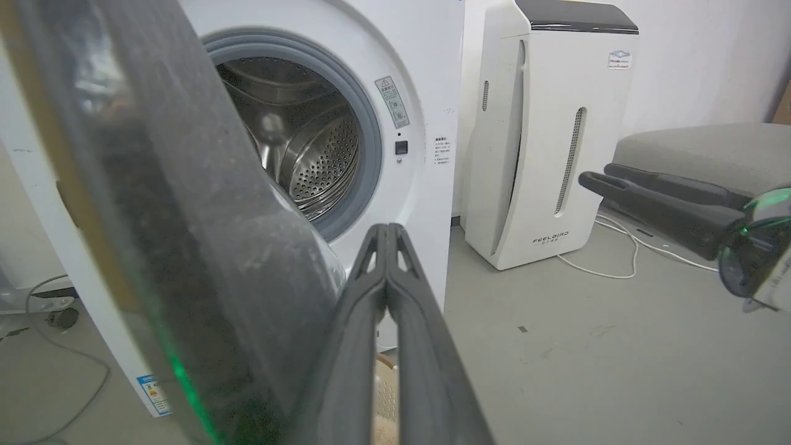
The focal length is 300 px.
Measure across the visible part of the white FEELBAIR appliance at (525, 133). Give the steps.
Physical size: about 41.2 cm
Endpoints: (474, 127), (615, 145)
Apparent size = sqrt((615 - 474)^2 + (145 - 127)^2) = 142 px
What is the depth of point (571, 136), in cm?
79.6
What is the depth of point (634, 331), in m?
0.740
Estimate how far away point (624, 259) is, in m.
1.015
